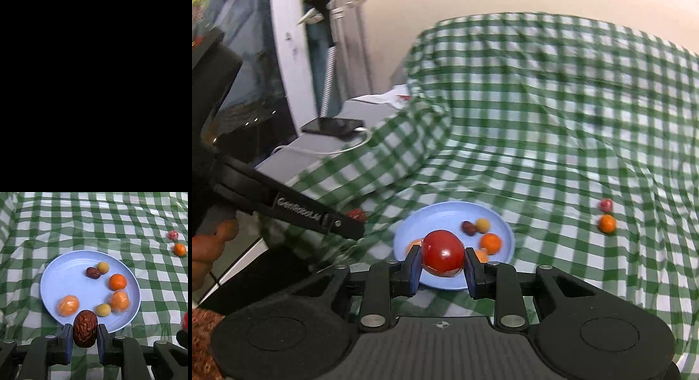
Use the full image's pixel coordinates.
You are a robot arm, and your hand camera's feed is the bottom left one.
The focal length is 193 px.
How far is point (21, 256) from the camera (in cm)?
41.6
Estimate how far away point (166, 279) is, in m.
0.45
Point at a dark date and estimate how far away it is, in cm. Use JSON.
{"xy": [93, 273], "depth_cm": 40.4}
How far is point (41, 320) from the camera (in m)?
0.33
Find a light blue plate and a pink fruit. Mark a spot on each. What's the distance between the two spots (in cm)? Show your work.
Light blue plate: at (66, 279), depth ~ 39.8 cm
Pink fruit: at (173, 234), depth ~ 53.0 cm
Difference in the image plane ~ 33.6 cm
Depth difference = 53.0 - 39.8 = 13.2 cm
Total distance = sqrt(difference in the image plane**2 + depth difference**2) = sqrt(33.6**2 + 13.2**2) = 36.1 cm
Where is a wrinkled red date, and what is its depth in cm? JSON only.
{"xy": [85, 328], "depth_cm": 13.9}
